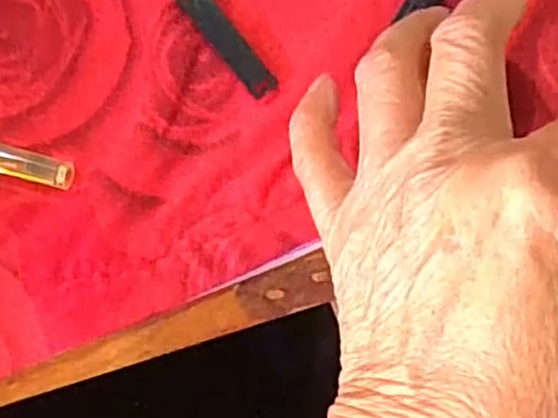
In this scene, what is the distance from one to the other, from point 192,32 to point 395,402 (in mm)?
155

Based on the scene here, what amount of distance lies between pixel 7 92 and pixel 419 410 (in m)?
0.18

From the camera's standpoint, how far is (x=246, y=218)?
25.9 centimetres

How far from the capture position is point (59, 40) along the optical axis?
0.27 meters

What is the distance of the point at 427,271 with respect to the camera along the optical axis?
0.591ft

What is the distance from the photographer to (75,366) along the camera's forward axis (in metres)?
0.26

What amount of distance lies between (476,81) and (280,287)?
10.3cm

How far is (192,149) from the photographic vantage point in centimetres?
26.4

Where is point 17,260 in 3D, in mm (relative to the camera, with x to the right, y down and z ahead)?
(-91, 19, 261)

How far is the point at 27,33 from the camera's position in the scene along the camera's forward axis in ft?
0.89

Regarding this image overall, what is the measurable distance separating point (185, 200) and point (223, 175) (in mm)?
16

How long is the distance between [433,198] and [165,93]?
11.9cm

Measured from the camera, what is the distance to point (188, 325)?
0.26m

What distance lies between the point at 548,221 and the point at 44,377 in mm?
180

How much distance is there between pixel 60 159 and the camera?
0.27 meters

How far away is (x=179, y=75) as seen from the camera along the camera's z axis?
0.876 feet

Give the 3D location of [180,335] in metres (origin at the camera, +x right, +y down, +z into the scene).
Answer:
(-0.035, 0.046, 0.260)

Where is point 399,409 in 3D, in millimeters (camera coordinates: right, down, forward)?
(29, 49, 173)
